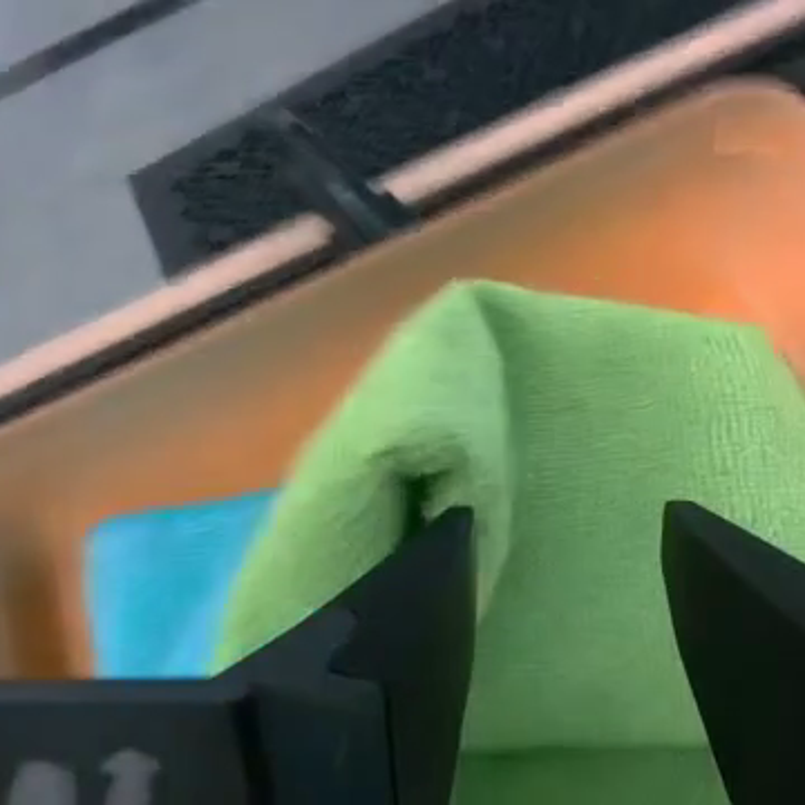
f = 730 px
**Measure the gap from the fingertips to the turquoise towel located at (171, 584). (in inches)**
5.0 inches.

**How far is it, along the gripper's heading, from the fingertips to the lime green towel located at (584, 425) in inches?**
1.9 inches.

